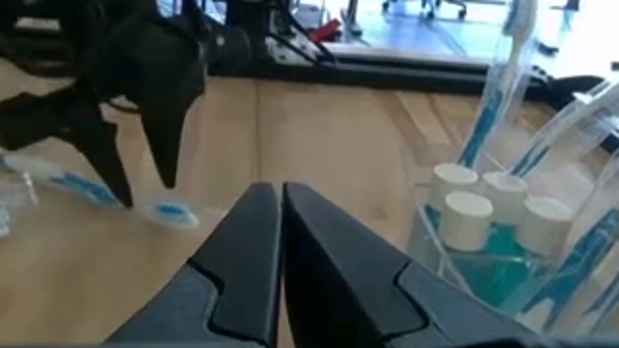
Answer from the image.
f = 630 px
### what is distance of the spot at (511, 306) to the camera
30.4 centimetres

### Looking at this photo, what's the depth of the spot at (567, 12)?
454.4 centimetres

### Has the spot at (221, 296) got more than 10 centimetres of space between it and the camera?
No

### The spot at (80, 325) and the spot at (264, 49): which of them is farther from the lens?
The spot at (264, 49)

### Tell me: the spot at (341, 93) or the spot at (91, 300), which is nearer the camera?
The spot at (91, 300)

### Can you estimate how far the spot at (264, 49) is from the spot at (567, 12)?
435.9 centimetres

